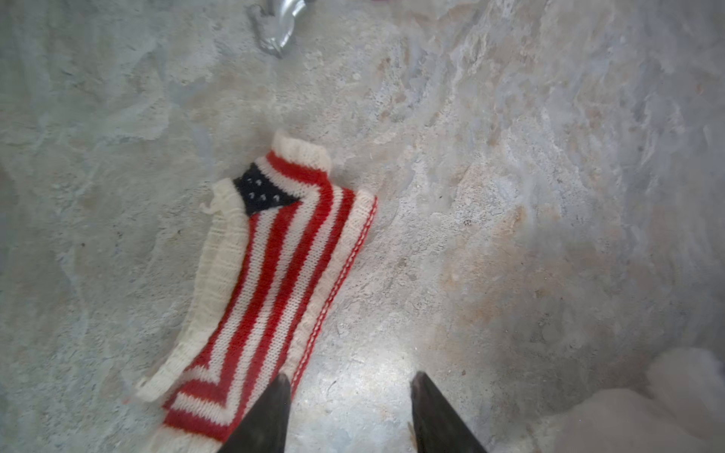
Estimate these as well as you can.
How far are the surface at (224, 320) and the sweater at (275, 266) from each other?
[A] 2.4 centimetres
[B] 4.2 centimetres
B
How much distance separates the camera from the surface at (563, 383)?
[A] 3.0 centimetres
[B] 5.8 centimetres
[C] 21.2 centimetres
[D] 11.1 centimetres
C
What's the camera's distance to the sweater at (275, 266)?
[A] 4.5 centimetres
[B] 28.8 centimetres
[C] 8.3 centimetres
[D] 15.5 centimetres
D
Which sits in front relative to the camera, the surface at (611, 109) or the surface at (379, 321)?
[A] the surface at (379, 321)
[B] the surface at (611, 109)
A
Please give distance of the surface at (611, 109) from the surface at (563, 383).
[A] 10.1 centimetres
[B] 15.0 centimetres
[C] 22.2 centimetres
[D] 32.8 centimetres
C
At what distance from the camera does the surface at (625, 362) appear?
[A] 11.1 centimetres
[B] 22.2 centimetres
B
